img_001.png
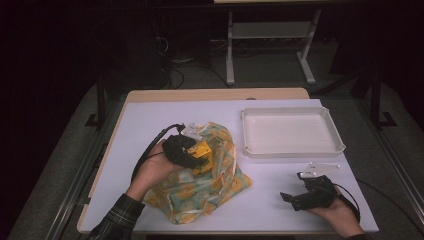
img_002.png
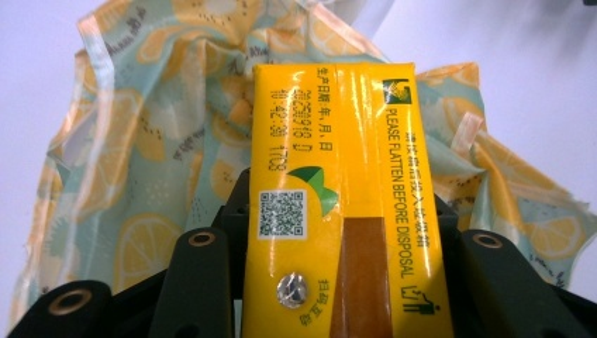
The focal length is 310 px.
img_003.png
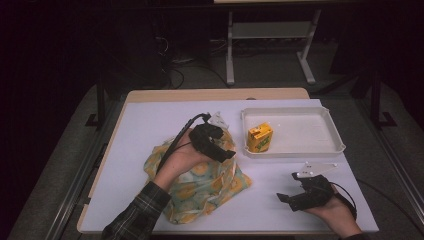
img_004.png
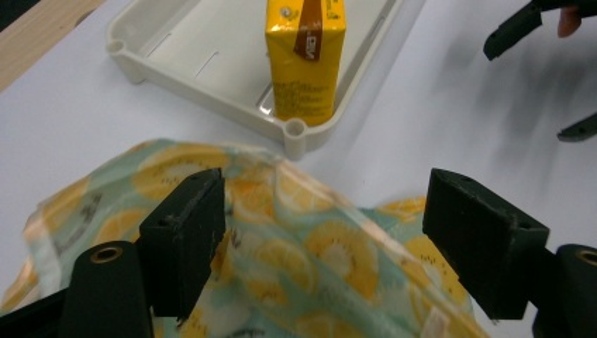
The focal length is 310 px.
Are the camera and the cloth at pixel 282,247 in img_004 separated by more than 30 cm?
No
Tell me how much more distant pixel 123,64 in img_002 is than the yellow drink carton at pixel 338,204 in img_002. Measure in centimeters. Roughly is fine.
~6 cm
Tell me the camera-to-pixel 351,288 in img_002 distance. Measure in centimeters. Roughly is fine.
~7 cm
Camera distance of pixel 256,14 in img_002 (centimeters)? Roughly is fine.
~17 cm
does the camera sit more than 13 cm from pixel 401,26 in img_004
Yes
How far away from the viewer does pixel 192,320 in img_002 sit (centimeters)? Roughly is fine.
~5 cm
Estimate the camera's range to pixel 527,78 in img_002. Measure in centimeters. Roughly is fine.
~23 cm
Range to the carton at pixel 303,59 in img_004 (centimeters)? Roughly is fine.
~17 cm
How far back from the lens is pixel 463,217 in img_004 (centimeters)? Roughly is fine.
~8 cm
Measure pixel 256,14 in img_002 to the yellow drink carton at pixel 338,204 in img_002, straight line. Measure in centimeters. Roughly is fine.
~14 cm
